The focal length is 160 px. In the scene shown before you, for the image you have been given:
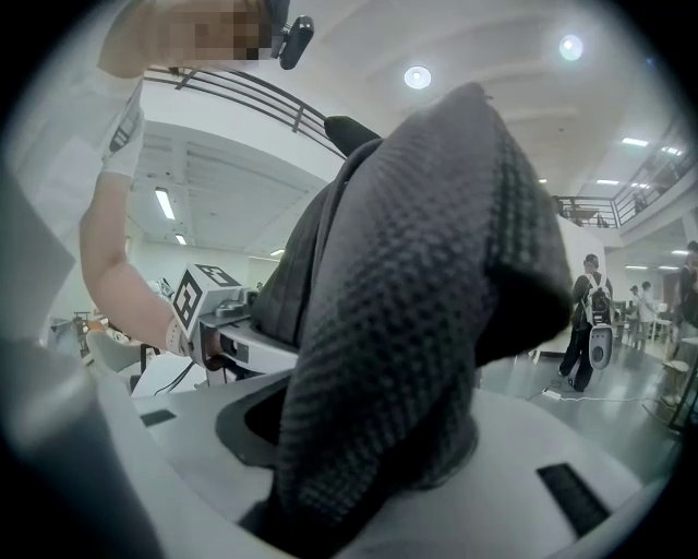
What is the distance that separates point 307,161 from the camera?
1536 millimetres

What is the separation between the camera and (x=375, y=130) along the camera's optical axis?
2644 millimetres

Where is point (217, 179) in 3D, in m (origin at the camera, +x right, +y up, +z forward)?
(-1.806, 1.359, 1.687)

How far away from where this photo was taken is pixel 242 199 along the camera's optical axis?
227.0 centimetres

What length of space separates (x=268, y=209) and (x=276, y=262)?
377.0 cm

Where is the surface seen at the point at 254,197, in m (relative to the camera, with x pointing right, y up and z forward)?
(-1.516, 1.307, 2.259)

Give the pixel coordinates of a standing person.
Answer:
(584, 318)

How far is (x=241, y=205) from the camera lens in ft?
8.08

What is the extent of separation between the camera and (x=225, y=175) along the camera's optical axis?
5.377ft

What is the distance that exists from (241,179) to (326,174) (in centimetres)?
119.1

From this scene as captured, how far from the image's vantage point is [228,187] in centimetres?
190.5

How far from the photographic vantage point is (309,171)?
1.53 m

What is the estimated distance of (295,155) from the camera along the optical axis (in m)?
1.43
